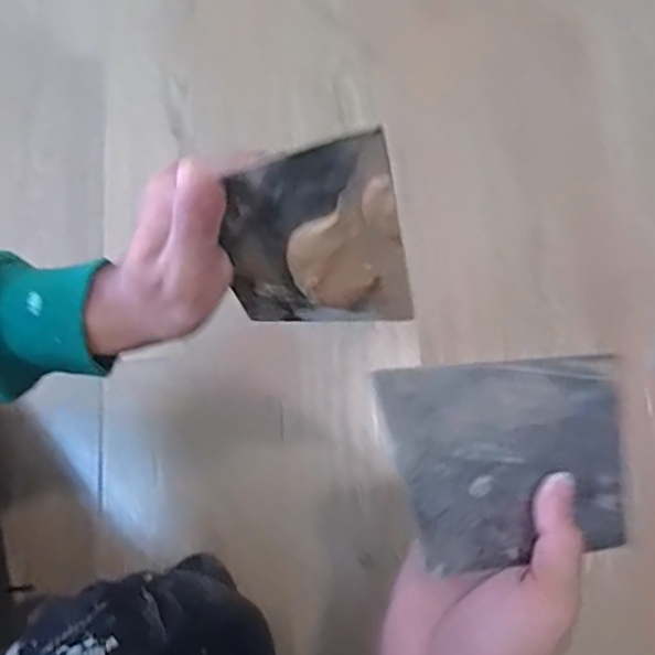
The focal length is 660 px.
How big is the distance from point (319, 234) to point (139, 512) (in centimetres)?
51.1

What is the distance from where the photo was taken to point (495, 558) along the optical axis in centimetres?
31.4

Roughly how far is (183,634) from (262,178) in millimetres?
203

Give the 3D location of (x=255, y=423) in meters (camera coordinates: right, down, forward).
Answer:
(-0.081, 0.108, 0.732)

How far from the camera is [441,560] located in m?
0.305

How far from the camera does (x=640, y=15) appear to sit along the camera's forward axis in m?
0.844

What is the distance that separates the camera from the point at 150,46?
2.768 ft

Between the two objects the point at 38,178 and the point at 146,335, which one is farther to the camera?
the point at 38,178

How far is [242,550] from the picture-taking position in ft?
2.288

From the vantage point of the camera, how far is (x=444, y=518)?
0.312m

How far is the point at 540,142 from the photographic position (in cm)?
87.7

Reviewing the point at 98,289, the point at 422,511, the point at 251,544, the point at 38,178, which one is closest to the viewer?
the point at 422,511

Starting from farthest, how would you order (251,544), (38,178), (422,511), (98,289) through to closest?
(38,178)
(251,544)
(98,289)
(422,511)

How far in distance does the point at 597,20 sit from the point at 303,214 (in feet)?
2.444

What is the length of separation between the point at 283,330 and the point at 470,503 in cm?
44.4

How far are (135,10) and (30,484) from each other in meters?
0.606

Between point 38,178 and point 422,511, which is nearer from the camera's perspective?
point 422,511

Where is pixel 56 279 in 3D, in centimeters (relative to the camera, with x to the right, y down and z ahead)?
(-14.7, -2.6, 35.6)

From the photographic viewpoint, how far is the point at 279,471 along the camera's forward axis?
2.353ft

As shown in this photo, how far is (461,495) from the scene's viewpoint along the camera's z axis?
0.318 meters

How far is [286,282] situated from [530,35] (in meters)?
0.694

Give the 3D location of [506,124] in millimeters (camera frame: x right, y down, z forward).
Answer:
(241, -273, 881)

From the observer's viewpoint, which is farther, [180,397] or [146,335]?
[180,397]
